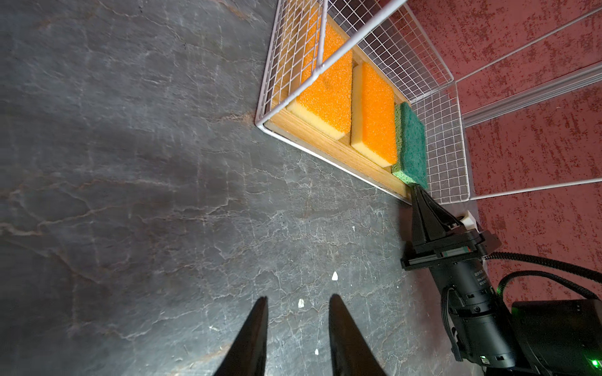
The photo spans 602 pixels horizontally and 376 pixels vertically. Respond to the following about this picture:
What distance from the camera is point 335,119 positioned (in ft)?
0.694

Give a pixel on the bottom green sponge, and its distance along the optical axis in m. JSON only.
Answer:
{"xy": [412, 143], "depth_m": 0.323}

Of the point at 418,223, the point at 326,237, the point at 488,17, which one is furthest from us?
the point at 488,17

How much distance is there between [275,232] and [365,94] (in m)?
0.194

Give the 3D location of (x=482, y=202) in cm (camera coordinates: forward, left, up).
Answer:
(66.1, -57.4, -4.7)

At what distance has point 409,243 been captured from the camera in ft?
1.087

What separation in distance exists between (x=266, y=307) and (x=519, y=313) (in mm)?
281

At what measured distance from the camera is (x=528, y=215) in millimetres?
577

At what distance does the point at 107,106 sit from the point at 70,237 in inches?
2.87

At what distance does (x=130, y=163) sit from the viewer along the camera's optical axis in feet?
0.430

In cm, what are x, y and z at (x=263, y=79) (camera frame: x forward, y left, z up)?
(20.4, 3.3, 9.7)

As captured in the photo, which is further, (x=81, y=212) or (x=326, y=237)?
(x=326, y=237)

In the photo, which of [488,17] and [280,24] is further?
[488,17]

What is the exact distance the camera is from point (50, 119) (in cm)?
11.3

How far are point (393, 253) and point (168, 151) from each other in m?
0.292

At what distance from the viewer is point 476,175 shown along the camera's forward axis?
691 mm

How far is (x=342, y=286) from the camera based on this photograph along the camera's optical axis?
0.737ft

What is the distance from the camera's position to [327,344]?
20.0 centimetres
